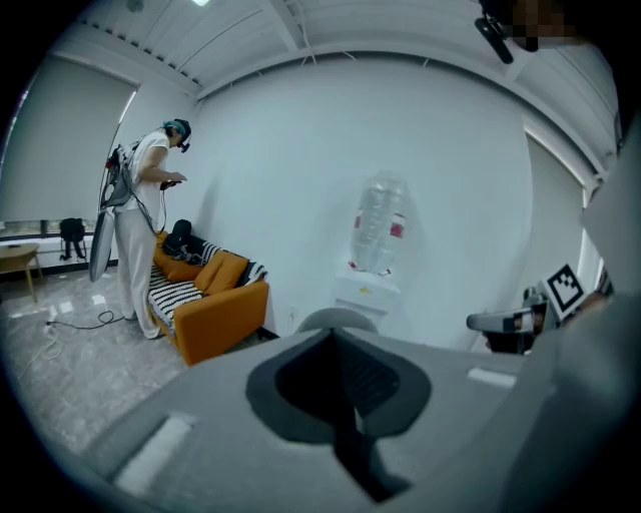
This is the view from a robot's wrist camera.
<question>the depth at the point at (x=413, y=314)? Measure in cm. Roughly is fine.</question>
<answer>83 cm</answer>
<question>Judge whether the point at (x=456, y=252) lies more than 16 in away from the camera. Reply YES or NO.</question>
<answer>YES</answer>
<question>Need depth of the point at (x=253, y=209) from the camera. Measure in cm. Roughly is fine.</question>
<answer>111 cm</answer>
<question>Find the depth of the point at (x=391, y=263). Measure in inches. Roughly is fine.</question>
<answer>28 in</answer>
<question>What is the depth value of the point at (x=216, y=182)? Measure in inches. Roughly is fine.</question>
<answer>48 in</answer>
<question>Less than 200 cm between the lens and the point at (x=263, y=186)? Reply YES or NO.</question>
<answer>YES</answer>
